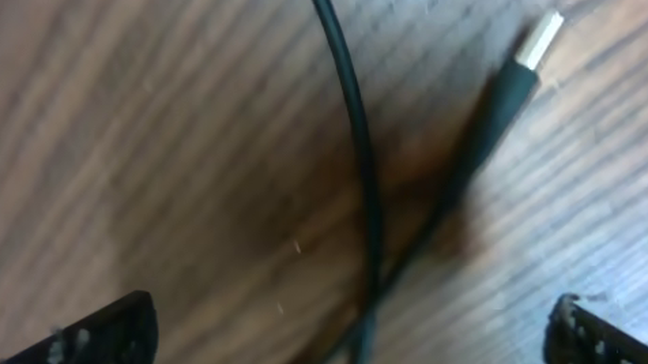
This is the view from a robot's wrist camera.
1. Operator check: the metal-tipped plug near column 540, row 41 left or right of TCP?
right
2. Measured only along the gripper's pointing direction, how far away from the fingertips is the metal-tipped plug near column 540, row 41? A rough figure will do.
39 millimeters
